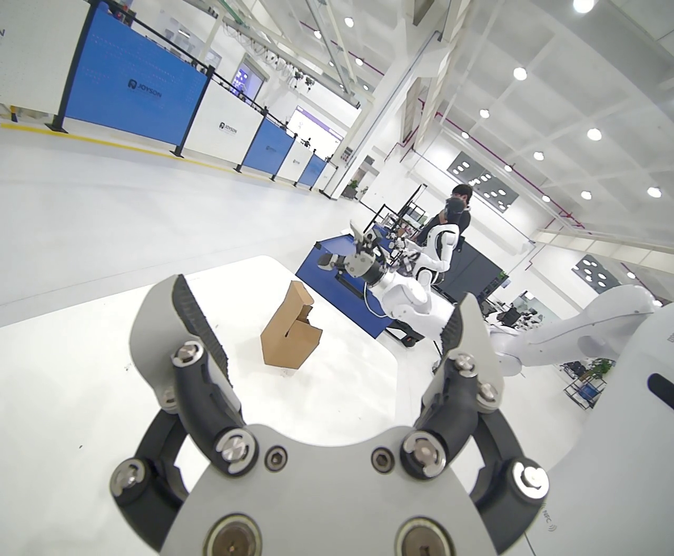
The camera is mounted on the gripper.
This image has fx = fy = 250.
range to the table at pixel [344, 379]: 0.618 m.
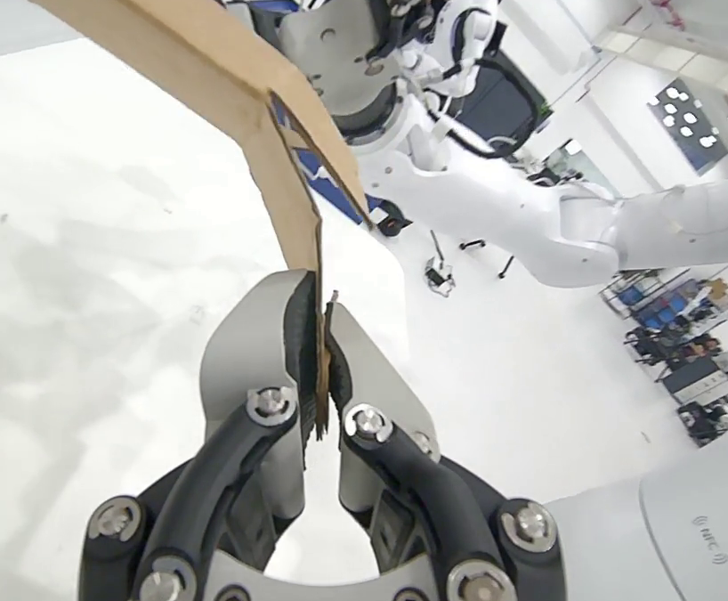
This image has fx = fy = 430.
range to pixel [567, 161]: 6.444 m.
